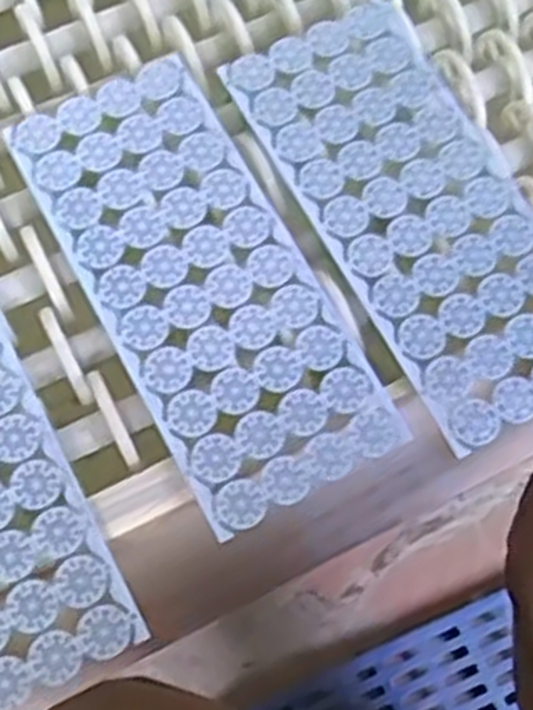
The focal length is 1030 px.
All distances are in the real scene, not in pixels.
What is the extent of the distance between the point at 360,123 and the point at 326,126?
1.4 centimetres

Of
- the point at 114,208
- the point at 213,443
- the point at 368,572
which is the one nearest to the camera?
the point at 213,443

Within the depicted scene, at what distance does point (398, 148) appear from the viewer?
414mm

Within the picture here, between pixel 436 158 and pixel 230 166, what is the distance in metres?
0.083

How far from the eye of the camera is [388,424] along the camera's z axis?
0.372 m

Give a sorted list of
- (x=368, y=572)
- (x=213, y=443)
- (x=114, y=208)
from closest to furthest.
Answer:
(x=213, y=443) < (x=114, y=208) < (x=368, y=572)

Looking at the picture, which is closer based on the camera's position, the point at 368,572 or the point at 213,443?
the point at 213,443

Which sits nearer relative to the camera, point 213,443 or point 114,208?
point 213,443

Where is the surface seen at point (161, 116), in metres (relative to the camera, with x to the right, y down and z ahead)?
(-0.042, -0.096, 0.423)

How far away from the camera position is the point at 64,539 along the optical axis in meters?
0.360

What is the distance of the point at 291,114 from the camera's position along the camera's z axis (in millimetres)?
422

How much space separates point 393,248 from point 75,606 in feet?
0.580

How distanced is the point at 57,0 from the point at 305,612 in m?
0.918

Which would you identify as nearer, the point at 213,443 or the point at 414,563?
the point at 213,443

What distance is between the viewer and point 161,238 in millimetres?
402

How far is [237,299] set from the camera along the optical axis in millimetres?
393

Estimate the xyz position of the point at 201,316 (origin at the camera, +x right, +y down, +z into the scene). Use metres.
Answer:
(-0.024, -0.014, 0.390)

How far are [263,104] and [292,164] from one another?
0.098 ft

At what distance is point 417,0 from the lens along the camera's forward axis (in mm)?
469

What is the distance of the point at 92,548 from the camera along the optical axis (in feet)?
1.177

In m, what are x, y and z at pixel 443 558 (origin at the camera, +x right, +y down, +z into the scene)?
(0.222, 0.254, 1.266)

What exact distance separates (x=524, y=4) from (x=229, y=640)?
0.935 metres

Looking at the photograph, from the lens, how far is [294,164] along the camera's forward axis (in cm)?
41.4
